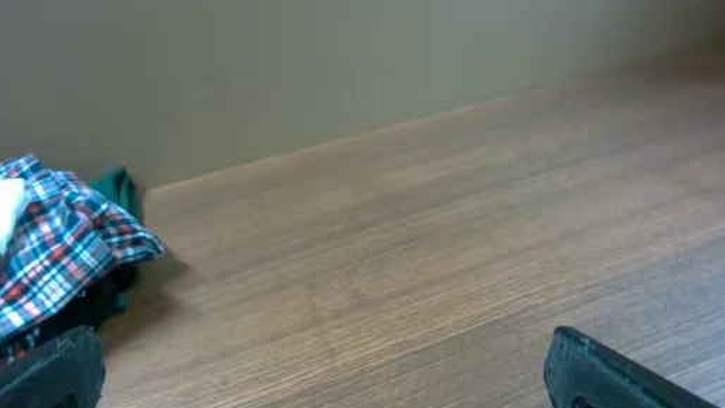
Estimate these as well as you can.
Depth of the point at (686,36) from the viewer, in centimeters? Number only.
79.2
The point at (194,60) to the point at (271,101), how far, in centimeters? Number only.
10.7
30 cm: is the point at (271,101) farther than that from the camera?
Yes
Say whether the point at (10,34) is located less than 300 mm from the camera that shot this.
No
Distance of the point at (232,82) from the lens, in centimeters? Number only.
55.7
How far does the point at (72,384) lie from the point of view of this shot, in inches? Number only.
3.2
